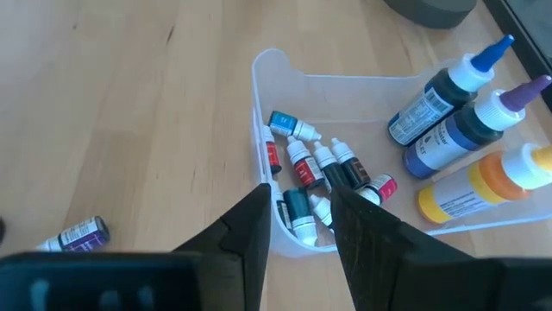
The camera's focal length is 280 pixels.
Question: If a vertical line is drawn on the image halfway between the purple-labelled small bottle at (474, 128) and the small dark bottle at (355, 172), is the purple-labelled small bottle at (474, 128) to its left or right?
Answer: Right

Question: If this image were shown on a transparent display and viewed from its back, is the purple-labelled small bottle at (474, 128) to the right or left of the small red-labelled bottle at (307, 169)?
Answer: Left

